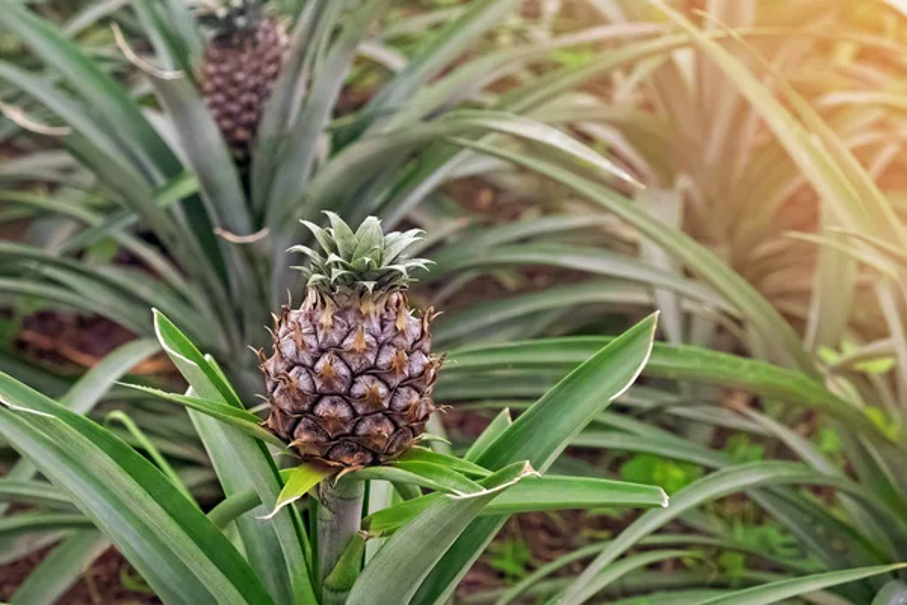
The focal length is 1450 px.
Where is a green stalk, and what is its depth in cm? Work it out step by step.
Position in the image: (337, 522)
Opposite edges: (322, 586), (346, 480)
Apparent span = sqrt((346 - 322)^2 + (586 - 480)^2) = 109 px
True span ≈ 8.6 cm
Distance = focal length * true span / apparent span = 1450 * 8.6 / 109 = 114.4 cm
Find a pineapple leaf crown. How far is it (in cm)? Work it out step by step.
Position in the image: (359, 257)
Opposite edges: (289, 250), (430, 260)
Apparent span = sqrt((430 - 289)^2 + (260 - 250)^2) = 141 px
True span ≈ 10.4 cm
Distance = focal length * true span / apparent span = 1450 * 10.4 / 141 = 107.0 cm
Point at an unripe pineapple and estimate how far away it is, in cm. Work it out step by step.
Position in the image: (352, 353)
Opposite edges: (340, 465), (368, 220)
Apparent span = sqrt((368 - 340)^2 + (465 - 220)^2) = 247 px
True span ≈ 18.4 cm
Distance = focal length * true span / apparent span = 1450 * 18.4 / 247 = 108.0 cm
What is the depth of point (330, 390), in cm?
107.2
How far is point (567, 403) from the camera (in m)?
1.16
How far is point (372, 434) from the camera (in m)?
1.08
